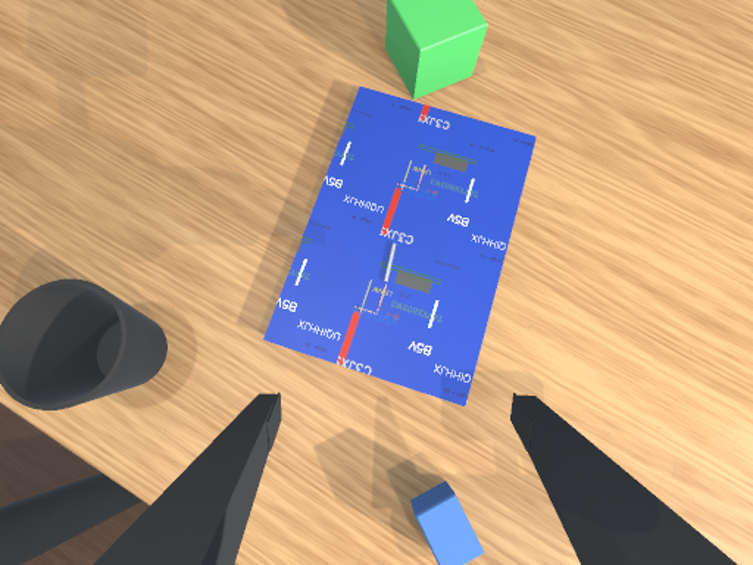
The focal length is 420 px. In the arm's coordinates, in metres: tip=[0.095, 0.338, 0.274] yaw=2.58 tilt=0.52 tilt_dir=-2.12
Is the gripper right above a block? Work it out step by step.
Block: pixel (446, 526)
Going straight down, the gripper lands at: (383, 391)
Offset right in the image ≈ 0.040 m
Offset up in the image ≈ -0.085 m
Image right, in the arm's axes = (cos(yaw), sin(yaw)) = (cos(2.58), sin(2.58)) = (-0.846, 0.533)
Image up, in the arm's axes = (-sin(yaw), cos(yaw)) = (-0.533, -0.846)
Move = offset right × image right + offset up × image up = 0.040 × (-0.846, 0.533) + (-0.085) × (-0.533, -0.846) = (0.011, 0.093) m
Target = tip + move = (0.095, 0.338) + (0.011, 0.093) = (0.106, 0.431) m
Distance to move = √(0.011² + 0.093²) = 0.094 m
Lined up (within 0.02 m)? 0.094 ≥ 0.02, so no
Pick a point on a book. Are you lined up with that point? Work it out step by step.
Book: pixel (436, 230)
Going straight down, the gripper lands at: (383, 391)
Offset right in the image ≈ 0.044 m
Offset up in the image ≈ 0.131 m
Image right, in the arm's axes = (cos(yaw), sin(yaw)) = (cos(2.58), sin(2.58)) = (-0.846, 0.533)
Image up, in the arm's axes = (-sin(yaw), cos(yaw)) = (-0.533, -0.846)
Move = offset right × image right + offset up × image up = 0.044 × (-0.846, 0.533) + 0.131 × (-0.533, -0.846) = (-0.107, -0.087) m
Target = tip + move = (0.095, 0.338) + (-0.107, -0.087) = (-0.012, 0.251) m
Distance to move = √((-0.107)² + (-0.087)²) = 0.138 m
Lined up (within 0.02 m)? 0.138 ≥ 0.02, so no
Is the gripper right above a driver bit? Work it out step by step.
Driver bit: pixel (390, 262)
Going straight down, the gripper lands at: (383, 391)
Offset right in the image ≈ 0.005 m
Offset up in the image ≈ 0.103 m
Image right, in the arm's axes = (cos(yaw), sin(yaw)) = (cos(2.58), sin(2.58)) = (-0.846, 0.533)
Image up, in the arm's axes = (-sin(yaw), cos(yaw)) = (-0.533, -0.846)
Move = offset right × image right + offset up × image up = 0.005 × (-0.846, 0.533) + 0.103 × (-0.533, -0.846) = (-0.059, -0.084) m
Target = tip + move = (0.095, 0.338) + (-0.059, -0.084) = (0.036, 0.254) m
Distance to move = √((-0.059)² + (-0.084)²) = 0.103 m
Lined up (within 0.02 m)? 0.103 ≥ 0.02, so no
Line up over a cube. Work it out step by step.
Cube: pixel (433, 41)
Going straight down, the gripper lands at: (383, 391)
Offset right in the image ≈ 0.037 m
Offset up in the image ≈ 0.273 m
Image right, in the arm's axes = (cos(yaw), sin(yaw)) = (cos(2.58), sin(2.58)) = (-0.846, 0.533)
Image up, in the arm's axes = (-sin(yaw), cos(yaw)) = (-0.533, -0.846)
Move = offset right × image right + offset up × image up = 0.037 × (-0.846, 0.533) + 0.273 × (-0.533, -0.846) = (-0.177, -0.211) m
Target = tip + move = (0.095, 0.338) + (-0.177, -0.211) = (-0.082, 0.127) m
Distance to move = √((-0.177)² + (-0.211)²) = 0.275 m
Lined up to begin with (within 0.02 m)? 0.275 ≥ 0.02, so no
